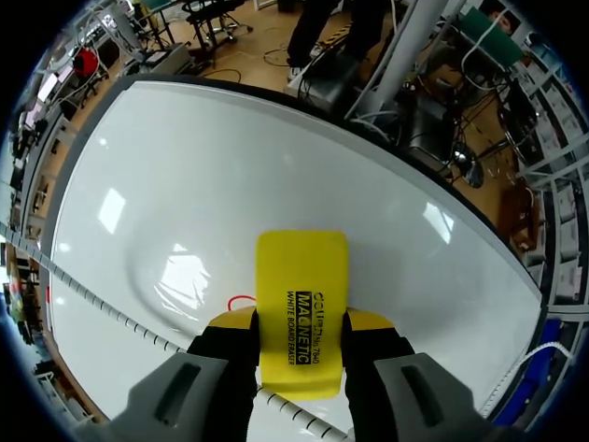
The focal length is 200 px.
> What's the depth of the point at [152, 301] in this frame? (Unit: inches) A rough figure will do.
5in.
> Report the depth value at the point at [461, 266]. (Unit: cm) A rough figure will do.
13cm.
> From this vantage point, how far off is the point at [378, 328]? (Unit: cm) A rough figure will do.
7cm.
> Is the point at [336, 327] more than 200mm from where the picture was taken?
No.
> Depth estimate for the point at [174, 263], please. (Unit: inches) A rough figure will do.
5in.
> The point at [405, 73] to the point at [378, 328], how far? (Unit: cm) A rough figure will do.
82cm.
